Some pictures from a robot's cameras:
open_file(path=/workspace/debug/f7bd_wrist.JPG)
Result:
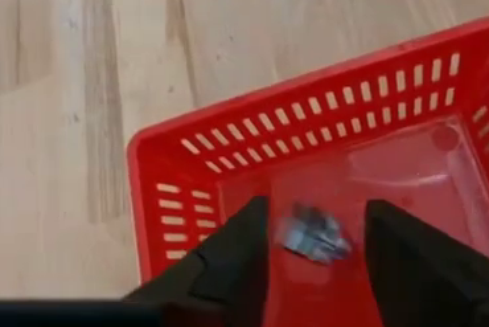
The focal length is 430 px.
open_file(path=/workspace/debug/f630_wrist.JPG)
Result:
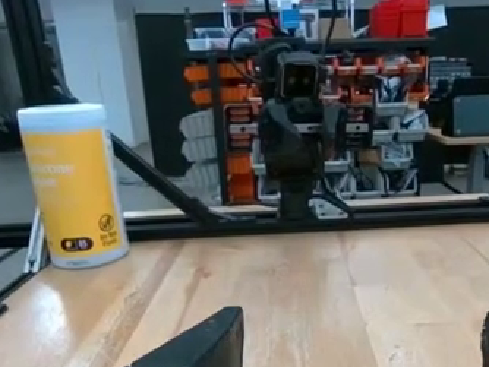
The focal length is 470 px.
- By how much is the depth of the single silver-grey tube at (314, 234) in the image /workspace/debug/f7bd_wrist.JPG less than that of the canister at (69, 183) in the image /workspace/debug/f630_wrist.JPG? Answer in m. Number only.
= 0.345
